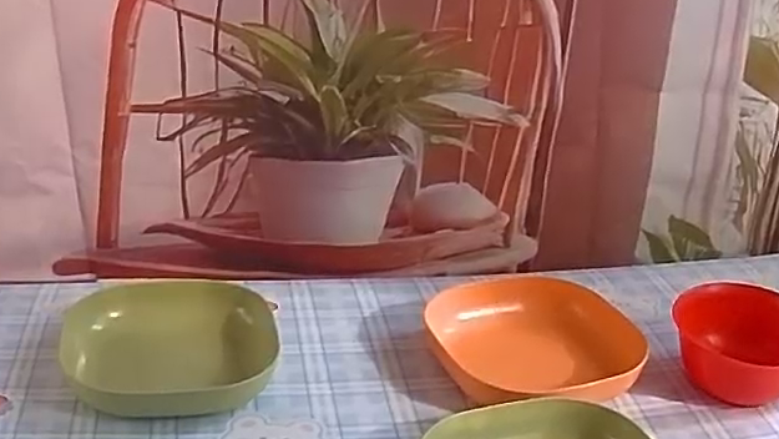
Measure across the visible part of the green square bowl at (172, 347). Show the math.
Actual size ≈ 15.3 cm
Edge pixels: (59, 348), (279, 348)
Size in the image = 279 − 59 = 220 px
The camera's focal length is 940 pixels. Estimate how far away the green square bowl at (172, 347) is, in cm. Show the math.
Depth = focal length × actual size / size in the image = 940 × 15.3 / 220 = 65.4 cm
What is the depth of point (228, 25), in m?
0.791
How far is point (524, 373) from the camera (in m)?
0.647
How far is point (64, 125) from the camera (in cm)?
82.0
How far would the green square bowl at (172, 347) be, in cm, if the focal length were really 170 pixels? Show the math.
Depth = focal length × actual size / size in the image = 170 × 15.3 / 220 = 11.8 cm
